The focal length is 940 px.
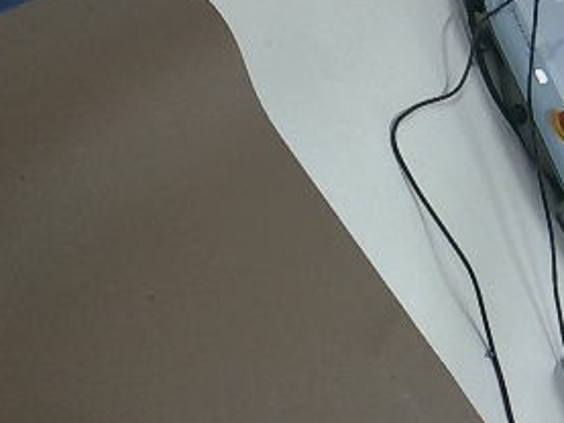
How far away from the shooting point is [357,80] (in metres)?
0.673

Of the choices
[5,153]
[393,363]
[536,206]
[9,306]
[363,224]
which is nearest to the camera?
[9,306]

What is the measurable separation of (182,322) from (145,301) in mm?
16

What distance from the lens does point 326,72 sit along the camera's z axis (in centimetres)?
65.1

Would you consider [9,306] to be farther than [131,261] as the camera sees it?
No

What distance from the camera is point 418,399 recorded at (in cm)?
40.5

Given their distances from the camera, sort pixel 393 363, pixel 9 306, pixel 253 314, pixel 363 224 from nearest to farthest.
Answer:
pixel 9 306
pixel 253 314
pixel 393 363
pixel 363 224

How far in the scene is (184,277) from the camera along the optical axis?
345 mm

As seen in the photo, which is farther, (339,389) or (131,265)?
(339,389)

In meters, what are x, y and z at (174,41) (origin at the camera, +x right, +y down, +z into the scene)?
(-0.045, -0.071, 0.393)

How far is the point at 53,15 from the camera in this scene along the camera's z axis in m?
0.353

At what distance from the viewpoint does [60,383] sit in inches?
11.56

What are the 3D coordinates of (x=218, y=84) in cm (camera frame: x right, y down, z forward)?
(-2.7, -5.4, 40.1)

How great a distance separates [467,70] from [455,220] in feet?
0.546

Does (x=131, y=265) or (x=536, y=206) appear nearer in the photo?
(x=131, y=265)

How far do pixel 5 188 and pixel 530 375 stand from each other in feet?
1.525

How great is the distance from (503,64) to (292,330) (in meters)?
0.500

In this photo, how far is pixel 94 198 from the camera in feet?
1.089

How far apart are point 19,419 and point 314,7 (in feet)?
1.504

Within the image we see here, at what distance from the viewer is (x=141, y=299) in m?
0.328

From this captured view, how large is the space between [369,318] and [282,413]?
0.072 meters

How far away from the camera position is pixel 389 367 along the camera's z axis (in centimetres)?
40.1

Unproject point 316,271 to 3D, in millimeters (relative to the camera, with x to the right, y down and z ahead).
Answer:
(14, 25, 395)
